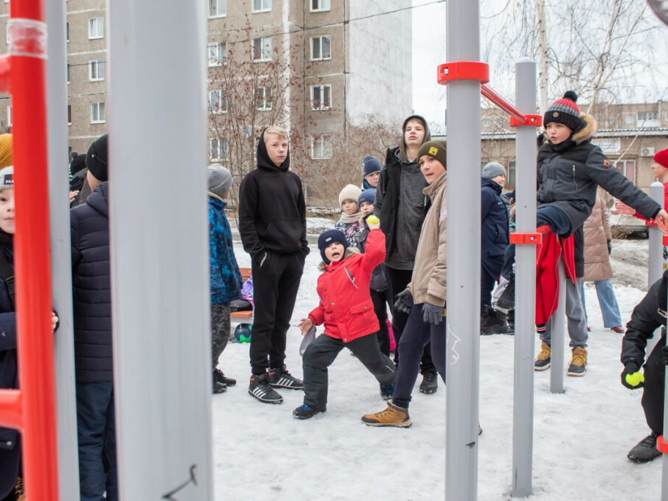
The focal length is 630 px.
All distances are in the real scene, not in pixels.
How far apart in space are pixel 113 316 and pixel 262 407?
3.97m

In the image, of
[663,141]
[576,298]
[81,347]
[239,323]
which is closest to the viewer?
[81,347]

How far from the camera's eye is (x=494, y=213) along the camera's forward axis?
18.2 ft

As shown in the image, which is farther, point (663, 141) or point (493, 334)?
point (663, 141)

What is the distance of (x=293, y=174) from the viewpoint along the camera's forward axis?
4.98 m

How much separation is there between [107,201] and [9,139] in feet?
2.15

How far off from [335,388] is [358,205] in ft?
5.83

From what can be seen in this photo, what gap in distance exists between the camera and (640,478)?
3256 mm

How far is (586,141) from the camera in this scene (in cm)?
443

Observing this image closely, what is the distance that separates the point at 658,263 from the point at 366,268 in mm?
2596

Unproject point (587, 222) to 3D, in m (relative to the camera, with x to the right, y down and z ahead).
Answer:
(2.75, -0.30, 6.83)

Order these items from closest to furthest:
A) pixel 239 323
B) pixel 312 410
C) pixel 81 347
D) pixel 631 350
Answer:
pixel 81 347 < pixel 631 350 < pixel 312 410 < pixel 239 323

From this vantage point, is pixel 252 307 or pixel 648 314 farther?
pixel 252 307

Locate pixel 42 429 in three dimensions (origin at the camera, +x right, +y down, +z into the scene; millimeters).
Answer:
(-389, 238, 854)

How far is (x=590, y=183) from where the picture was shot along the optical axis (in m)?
4.41

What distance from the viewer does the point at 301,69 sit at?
3248cm

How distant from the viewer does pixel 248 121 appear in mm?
16019

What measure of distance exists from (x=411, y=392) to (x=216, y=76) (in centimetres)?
1439

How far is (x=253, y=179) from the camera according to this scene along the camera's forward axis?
4.68 meters

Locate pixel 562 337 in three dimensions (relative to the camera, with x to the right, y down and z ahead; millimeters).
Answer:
(1672, 634, 4617)

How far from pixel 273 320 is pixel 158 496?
4.14m

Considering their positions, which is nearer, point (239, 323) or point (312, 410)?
point (312, 410)

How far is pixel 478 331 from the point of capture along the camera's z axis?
6.91ft
